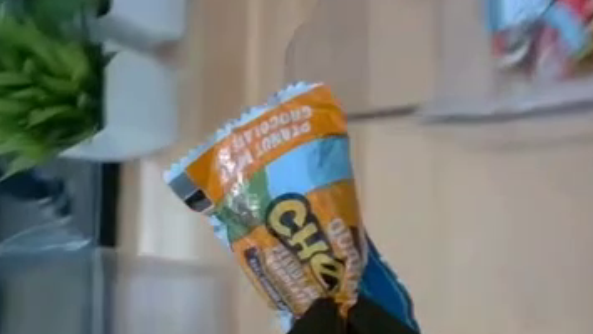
### In this image, which is closer: the orange-and-blue granola bar @ (293, 202) or the surface at (114, 186)? Use a full sentence.
In this photo, of the orange-and-blue granola bar @ (293, 202) and the surface at (114, 186), the one closer to the camera is the orange-and-blue granola bar @ (293, 202).

### What's the distance to the surface at (12, 67) from the camera position? Use a full sentence.
The surface at (12, 67) has a depth from the camera of 32.6 centimetres.

### Tell me how far it is between the orange-and-blue granola bar @ (293, 202) and the surface at (114, 186). Use a full sentence.
Between the orange-and-blue granola bar @ (293, 202) and the surface at (114, 186), the distance is 38.2 centimetres.

### how far is the surface at (319, 25) from the surface at (207, 35) in real life
Use a full sentence.
The distance separating the surface at (207, 35) and the surface at (319, 25) is roughly 10.7 centimetres.

### How far does the camera sit from the surface at (207, 35)? Use a full sentence.
The depth at the surface at (207, 35) is 41.4 centimetres.

### What depth would a depth sensor at the camera report for the surface at (52, 60)? Use a full sentence.
From where the picture was taken, the surface at (52, 60) is about 32.9 centimetres away.

### What's the camera's distance to the surface at (431, 288)? Use a full sentence.
From where the picture was taken, the surface at (431, 288) is about 26.2 centimetres away.

